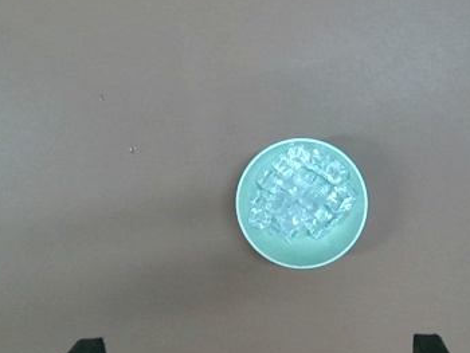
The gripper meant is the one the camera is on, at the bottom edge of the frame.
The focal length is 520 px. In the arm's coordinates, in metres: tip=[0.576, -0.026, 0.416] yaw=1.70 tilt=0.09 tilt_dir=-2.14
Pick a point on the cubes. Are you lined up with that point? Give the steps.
Cubes: pixel (301, 195)
Going straight down, the gripper lands at: (307, 192)
Error right in the picture: about -0.007 m
Error up in the picture: about -0.004 m
Picture right, in the arm's axes = (cos(yaw), sin(yaw)) = (cos(1.70), sin(1.70)) = (-0.129, 0.992)
Picture up, in the arm's axes = (-sin(yaw), cos(yaw)) = (-0.992, -0.129)
Move = error right * picture right + error up * picture up = -0.007 * (-0.129, 0.992) + (-0.004) * (-0.992, -0.129) = (0.005, -0.006) m
New position = tip + move = (0.576, -0.026) + (0.005, -0.006) = (0.581, -0.032) m
Length of the move = sqrt(0.005^2 + (-0.006)^2) = 0.008 m
Lined up (within 0.02 m)? 0.008 < 0.02, so yes
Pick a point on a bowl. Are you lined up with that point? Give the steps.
Bowl: pixel (259, 238)
Going straight down, the gripper lands at: (307, 192)
Error right in the picture: about -0.051 m
Error up in the picture: about -0.048 m
Picture right, in the arm's axes = (cos(yaw), sin(yaw)) = (cos(1.70), sin(1.70)) = (-0.129, 0.992)
Picture up, in the arm's axes = (-sin(yaw), cos(yaw)) = (-0.992, -0.129)
Move = error right * picture right + error up * picture up = -0.051 * (-0.129, 0.992) + (-0.048) * (-0.992, -0.129) = (0.054, -0.044) m
New position = tip + move = (0.576, -0.026) + (0.054, -0.044) = (0.630, -0.070) m
Length of the move = sqrt(0.054^2 + (-0.044)^2) = 0.070 m
Lined up (within 0.02 m)? 0.070 >= 0.02, so no
